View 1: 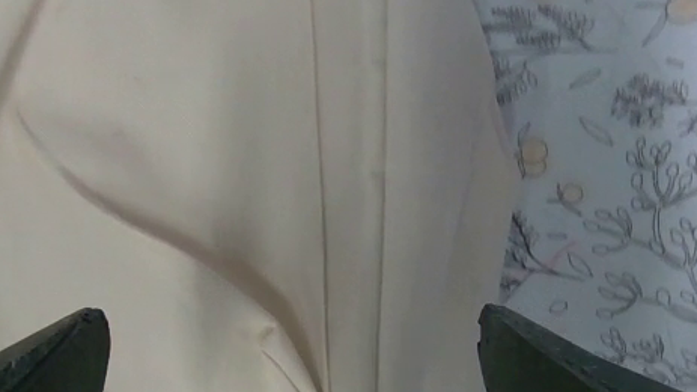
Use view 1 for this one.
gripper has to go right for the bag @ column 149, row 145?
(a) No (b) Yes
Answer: a
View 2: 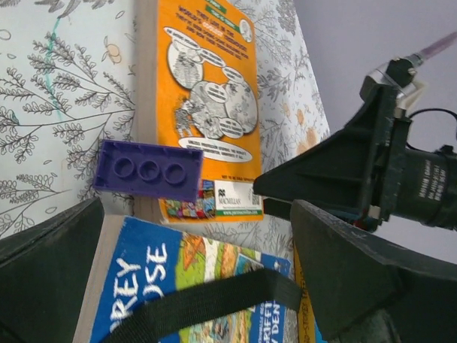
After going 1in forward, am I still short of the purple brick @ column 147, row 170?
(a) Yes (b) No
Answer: a
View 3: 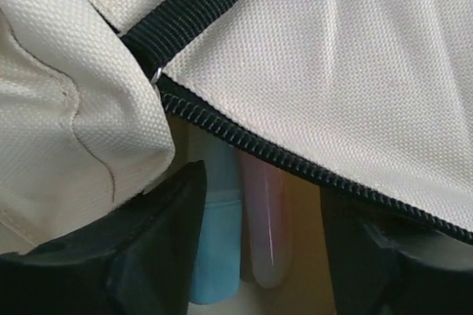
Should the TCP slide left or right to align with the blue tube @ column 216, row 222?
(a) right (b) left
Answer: b
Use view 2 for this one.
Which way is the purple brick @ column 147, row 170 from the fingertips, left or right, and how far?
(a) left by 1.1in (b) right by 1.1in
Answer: a
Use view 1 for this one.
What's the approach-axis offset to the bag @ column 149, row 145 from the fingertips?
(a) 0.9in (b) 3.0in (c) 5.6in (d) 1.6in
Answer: b
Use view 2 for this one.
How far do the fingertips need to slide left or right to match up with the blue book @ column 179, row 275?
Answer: Left by 0.4in
